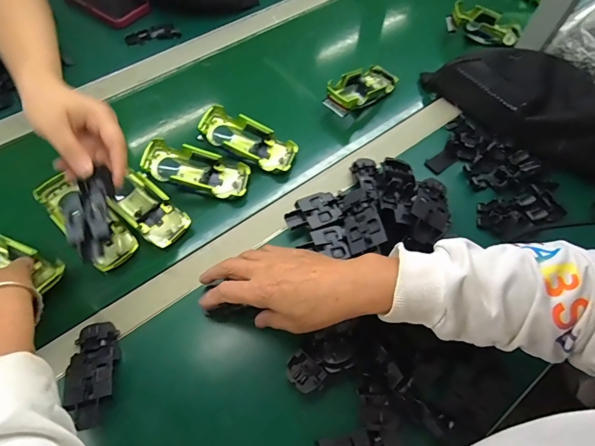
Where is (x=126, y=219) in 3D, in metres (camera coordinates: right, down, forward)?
(-0.206, -0.004, 0.440)

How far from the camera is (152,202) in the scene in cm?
47.9

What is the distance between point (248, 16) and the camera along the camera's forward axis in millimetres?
680

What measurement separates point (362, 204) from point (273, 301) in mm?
172

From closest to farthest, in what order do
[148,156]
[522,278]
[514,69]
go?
[522,278] < [148,156] < [514,69]

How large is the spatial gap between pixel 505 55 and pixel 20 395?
67.4 centimetres

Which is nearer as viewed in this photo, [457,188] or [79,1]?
[457,188]

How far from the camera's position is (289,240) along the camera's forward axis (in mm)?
463

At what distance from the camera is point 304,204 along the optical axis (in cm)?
44.8

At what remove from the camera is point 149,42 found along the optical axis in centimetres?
62.8

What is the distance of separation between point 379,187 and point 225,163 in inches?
8.23

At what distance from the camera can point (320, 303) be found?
31.8 cm

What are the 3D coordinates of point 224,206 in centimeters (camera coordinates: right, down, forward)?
(-9.8, -2.2, 49.1)

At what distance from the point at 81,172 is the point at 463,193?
1.491 ft

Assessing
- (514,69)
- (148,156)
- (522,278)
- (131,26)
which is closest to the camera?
(522,278)

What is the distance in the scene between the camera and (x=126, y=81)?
1.922ft

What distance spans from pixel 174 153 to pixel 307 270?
27.2 cm

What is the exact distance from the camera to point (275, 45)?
648mm

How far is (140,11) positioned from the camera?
64.9 centimetres

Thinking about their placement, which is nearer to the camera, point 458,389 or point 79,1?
point 458,389

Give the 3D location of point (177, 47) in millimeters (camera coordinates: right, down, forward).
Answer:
(-206, -302, 627)

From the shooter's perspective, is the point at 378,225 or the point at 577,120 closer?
the point at 378,225

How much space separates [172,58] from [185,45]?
0.037 metres
